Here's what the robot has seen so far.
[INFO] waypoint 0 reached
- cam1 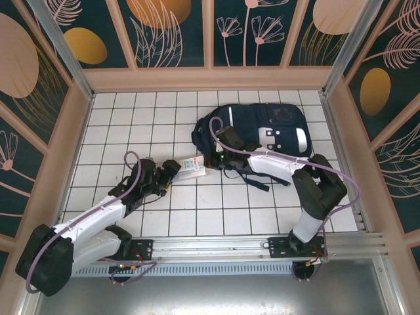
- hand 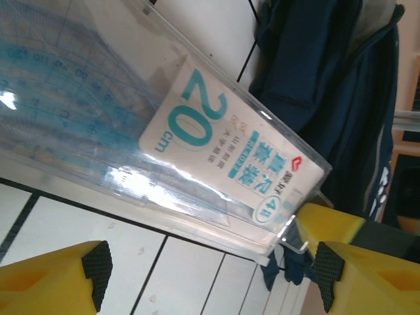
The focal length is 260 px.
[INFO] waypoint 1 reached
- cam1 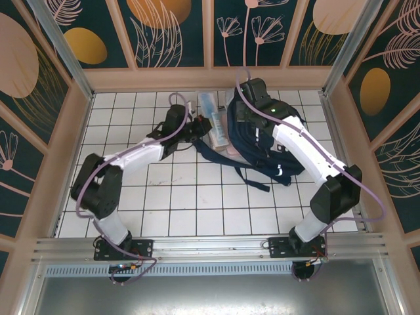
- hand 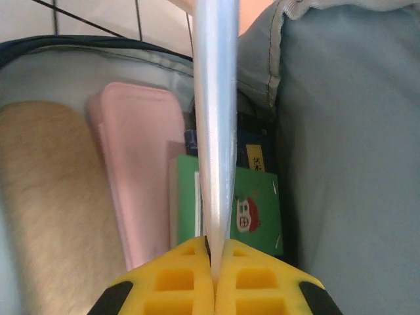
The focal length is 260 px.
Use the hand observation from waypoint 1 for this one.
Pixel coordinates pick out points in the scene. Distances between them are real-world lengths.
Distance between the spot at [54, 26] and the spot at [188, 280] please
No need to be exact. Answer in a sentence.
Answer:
The estimated distance from the spot at [188, 280] to the spot at [54, 26] is 11 inches.
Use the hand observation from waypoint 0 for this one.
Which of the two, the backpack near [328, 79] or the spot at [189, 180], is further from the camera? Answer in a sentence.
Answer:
Between the spot at [189, 180] and the backpack near [328, 79], the one that lies farther from the camera is the backpack near [328, 79].
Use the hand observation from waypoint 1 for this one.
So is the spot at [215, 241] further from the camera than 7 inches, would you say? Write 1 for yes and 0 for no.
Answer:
0
